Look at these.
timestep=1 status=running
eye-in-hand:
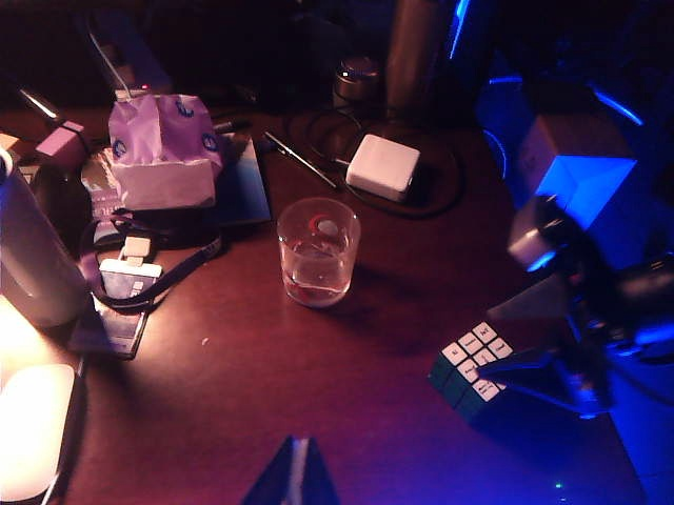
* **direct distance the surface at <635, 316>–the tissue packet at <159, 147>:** 45.1 centimetres
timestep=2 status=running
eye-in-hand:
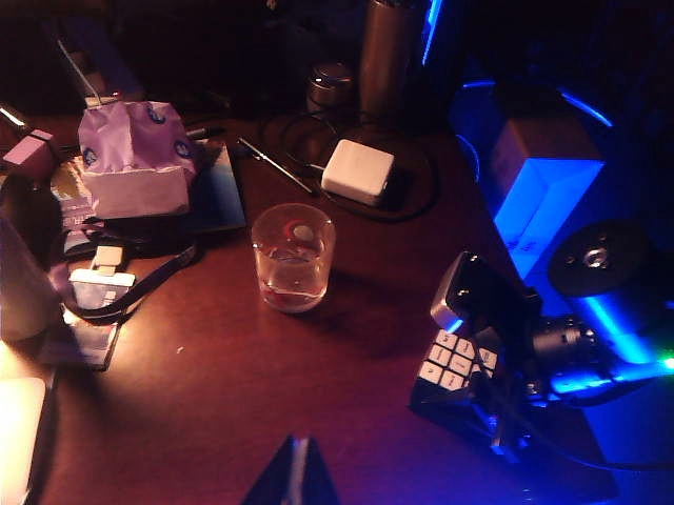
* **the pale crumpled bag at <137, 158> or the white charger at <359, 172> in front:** the pale crumpled bag
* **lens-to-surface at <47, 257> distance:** 50.6 centimetres
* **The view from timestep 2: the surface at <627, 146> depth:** 193.7 centimetres
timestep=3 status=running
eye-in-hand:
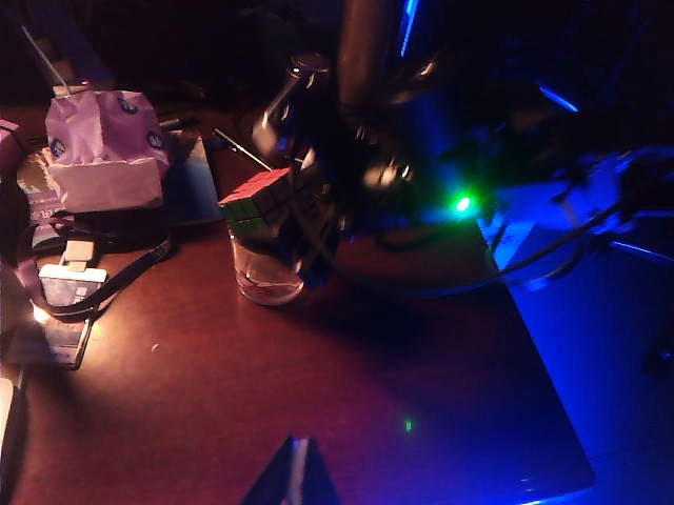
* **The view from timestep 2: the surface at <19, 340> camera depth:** 45.9 centimetres
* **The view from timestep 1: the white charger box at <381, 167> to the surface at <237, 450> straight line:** 36.2 centimetres
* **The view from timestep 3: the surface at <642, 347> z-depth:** 145.8 centimetres
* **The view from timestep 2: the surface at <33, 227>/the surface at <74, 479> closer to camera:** the surface at <74, 479>
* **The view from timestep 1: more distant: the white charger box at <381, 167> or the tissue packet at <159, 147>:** the white charger box
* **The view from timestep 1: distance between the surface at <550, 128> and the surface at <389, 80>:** 23.6 centimetres
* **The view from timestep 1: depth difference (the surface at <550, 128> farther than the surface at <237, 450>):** 25.5 centimetres
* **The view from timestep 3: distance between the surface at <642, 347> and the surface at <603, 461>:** 40.7 centimetres
